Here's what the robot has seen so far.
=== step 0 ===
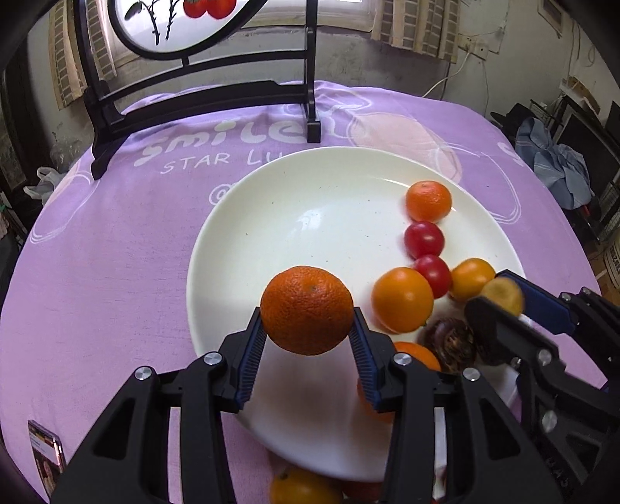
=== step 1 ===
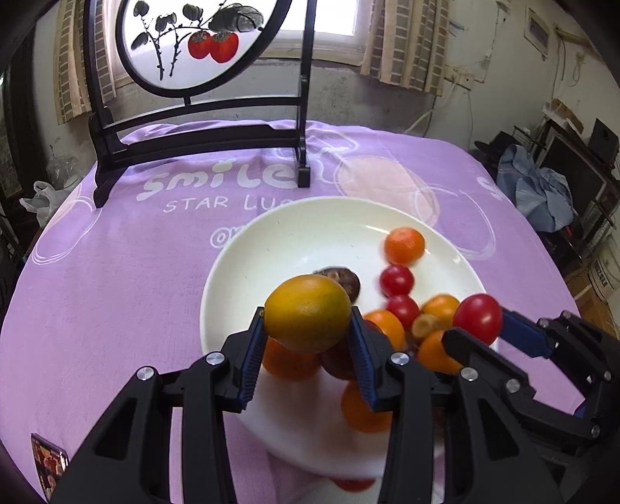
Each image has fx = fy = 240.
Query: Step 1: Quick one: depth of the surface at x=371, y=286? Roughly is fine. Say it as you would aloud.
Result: eight inches
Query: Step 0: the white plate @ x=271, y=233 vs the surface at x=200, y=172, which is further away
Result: the surface at x=200, y=172
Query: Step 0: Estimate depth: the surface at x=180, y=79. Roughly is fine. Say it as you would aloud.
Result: twenty-six inches
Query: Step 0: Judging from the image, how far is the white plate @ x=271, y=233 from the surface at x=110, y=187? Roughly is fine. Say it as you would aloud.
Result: nine inches
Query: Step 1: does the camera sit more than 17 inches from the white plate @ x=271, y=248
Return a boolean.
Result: false
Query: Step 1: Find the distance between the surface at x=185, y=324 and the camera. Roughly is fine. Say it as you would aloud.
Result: seven inches
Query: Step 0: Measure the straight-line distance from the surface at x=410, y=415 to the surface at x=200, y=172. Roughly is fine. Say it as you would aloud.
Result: ten inches
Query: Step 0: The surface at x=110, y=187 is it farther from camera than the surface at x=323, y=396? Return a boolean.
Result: true
